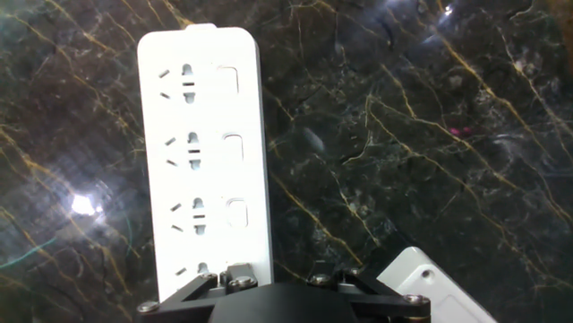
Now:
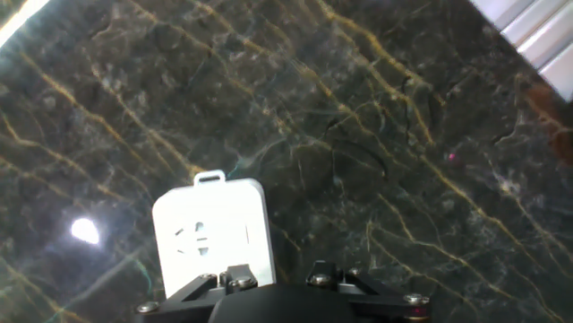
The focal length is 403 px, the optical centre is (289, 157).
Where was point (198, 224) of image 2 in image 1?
[184, 69]
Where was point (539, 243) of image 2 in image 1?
[550, 132]
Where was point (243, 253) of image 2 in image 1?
[230, 105]
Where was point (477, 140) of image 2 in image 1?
[493, 13]
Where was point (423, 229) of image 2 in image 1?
[426, 107]
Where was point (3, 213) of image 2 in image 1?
out of view
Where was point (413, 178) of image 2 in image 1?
[420, 49]
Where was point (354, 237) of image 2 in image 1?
[352, 111]
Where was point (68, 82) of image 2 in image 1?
out of view
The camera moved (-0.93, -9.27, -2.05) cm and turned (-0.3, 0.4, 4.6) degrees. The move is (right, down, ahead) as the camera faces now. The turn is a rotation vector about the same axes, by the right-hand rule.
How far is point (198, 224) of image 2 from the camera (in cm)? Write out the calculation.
Same point in image 1: (184, 69)
Lens distortion: small
Corrected for the turn = (184, 69) rotated by (0.3, -0.4, -4.6) degrees = (174, 75)
Disparity in y = 75 − 224 = -149 px
Pixels from centre = 75 − 157 = -82 px
Depth = (focal length × move down − pixels from centre × move ahead) ÷ disparity = (403 × (-9.27) − (-82) × (-2.05)) ÷ (-149) = (-3735.81 − 168.1) ÷ (-149) = -3903.91 ÷ (-149) = 26.2 cm
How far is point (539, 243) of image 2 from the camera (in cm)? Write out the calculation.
Same point in image 1: (550, 132)
Lens distortion: small
Corrected for the turn = (550, 132) rotated by (0.3, -0.4, -4.6) degrees = (543, 109)
Disparity in y = 109 − 243 = -134 px
Pixels from centre = 109 − 157 = -48 px
Depth = (focal length × move down − pixels from centre × move ahead) ÷ disparity = (403 × (-9.27) − (-48) × (-2.05)) ÷ (-134) = (-3735.81 − 98.4) ÷ (-134) = -3834.21 ÷ (-134) = 28.6 cm
